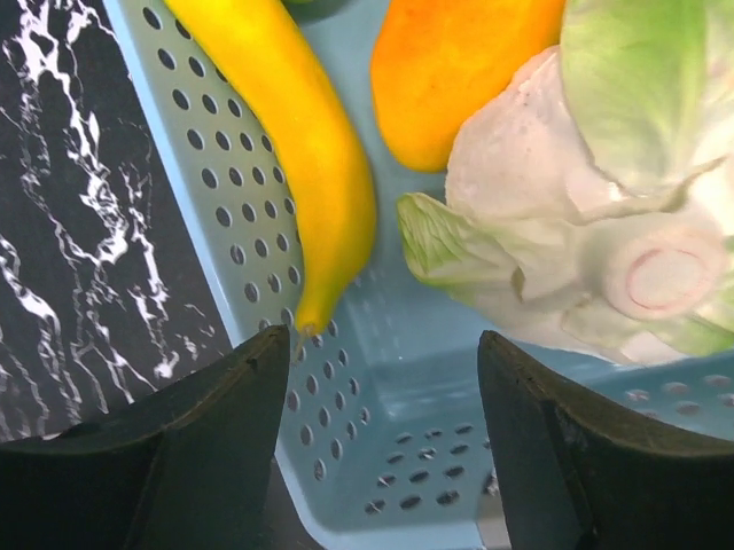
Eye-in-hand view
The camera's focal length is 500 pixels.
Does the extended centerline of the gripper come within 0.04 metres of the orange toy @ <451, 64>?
No
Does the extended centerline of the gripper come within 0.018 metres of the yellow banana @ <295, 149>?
No
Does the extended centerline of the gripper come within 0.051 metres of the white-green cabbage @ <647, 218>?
No
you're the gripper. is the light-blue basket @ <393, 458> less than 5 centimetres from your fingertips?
No
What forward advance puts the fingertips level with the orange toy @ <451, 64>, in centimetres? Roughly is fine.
8 centimetres more.
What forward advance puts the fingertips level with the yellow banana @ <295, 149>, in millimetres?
Close to 91 millimetres.
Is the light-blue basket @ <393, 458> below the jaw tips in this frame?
Yes.
